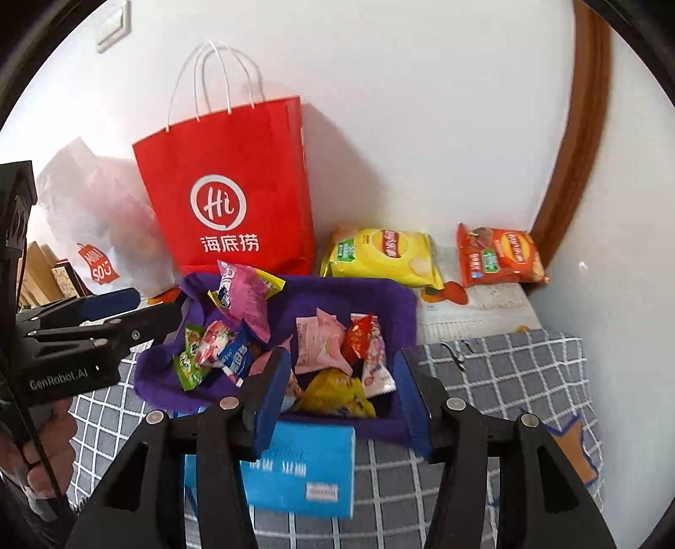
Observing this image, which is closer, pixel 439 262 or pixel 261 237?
pixel 261 237

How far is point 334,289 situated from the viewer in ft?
1.22

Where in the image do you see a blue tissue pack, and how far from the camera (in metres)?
(304, 469), 0.173 metres

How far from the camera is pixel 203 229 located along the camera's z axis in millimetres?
328

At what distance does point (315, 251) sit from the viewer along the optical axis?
1.447 feet

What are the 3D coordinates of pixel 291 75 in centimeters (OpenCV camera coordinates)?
(-7.0, -29.0, 26.4)

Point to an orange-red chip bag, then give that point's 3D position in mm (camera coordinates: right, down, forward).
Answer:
(502, 258), at (282, -52, 396)

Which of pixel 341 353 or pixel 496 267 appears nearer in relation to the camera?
pixel 341 353

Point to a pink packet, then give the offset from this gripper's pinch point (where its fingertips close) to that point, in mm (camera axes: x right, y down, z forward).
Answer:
(245, 298), offset (-125, -23, 186)

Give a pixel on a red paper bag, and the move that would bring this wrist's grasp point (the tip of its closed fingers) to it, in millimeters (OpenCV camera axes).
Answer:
(228,190), offset (-144, -158, 158)

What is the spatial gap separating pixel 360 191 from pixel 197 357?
13.45 inches

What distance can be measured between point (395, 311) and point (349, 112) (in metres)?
0.29

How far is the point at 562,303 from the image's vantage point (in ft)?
1.28

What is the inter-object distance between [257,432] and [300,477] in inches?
5.85

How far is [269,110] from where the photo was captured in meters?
0.22

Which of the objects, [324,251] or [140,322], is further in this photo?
[324,251]

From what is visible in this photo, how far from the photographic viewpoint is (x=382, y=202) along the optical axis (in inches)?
16.55

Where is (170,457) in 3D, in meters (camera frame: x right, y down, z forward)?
(-0.050, 0.049, 0.051)

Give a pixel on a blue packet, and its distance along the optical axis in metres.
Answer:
(236, 355), 0.267 metres

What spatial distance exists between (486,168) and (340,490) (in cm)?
48.4

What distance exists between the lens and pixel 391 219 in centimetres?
44.4

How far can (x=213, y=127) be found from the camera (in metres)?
0.23

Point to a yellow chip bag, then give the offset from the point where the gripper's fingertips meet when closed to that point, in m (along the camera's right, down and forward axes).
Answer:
[380, 254], offset (0.056, -0.088, 0.264)
